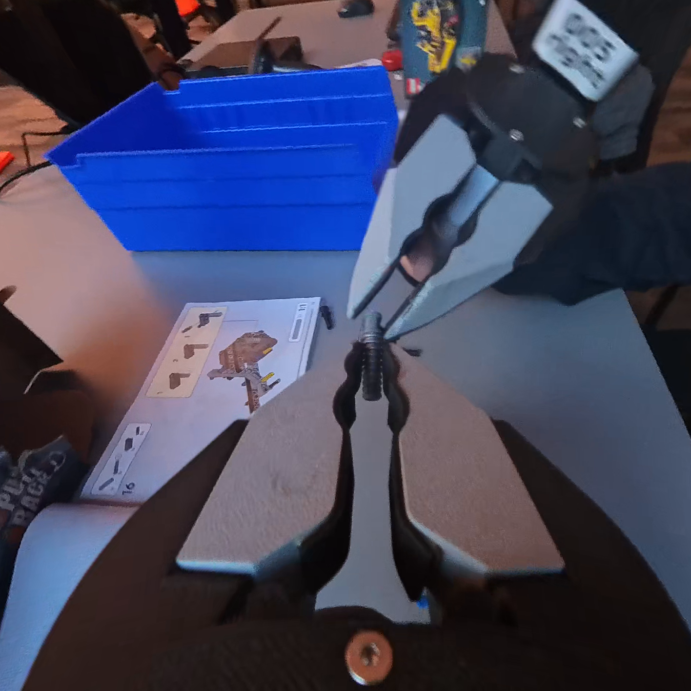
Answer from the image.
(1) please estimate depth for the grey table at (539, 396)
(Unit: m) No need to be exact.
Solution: 0.26 meters
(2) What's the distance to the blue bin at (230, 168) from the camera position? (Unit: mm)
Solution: 354 millimeters
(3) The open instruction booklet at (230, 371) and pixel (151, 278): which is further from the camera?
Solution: Pixel (151, 278)
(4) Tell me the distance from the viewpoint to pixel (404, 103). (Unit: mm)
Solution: 674 millimeters
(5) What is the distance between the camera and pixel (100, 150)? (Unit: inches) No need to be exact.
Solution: 17 inches
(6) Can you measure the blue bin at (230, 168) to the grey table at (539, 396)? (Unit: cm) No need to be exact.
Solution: 31 centimeters
